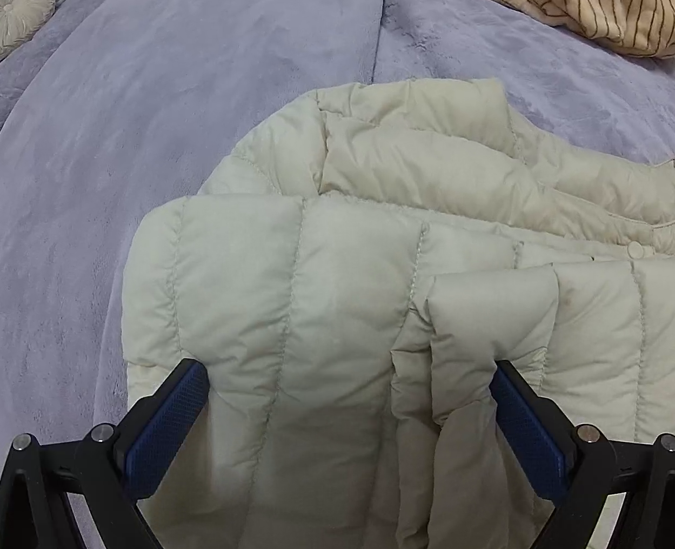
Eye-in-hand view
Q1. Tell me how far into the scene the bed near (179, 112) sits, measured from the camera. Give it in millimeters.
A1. 199 millimeters

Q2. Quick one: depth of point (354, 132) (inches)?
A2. 5.3 inches

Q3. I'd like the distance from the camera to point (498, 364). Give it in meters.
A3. 0.096 meters

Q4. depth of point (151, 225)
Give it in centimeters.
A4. 11.2 centimeters

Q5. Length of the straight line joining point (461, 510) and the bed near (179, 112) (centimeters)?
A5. 27.4 centimeters

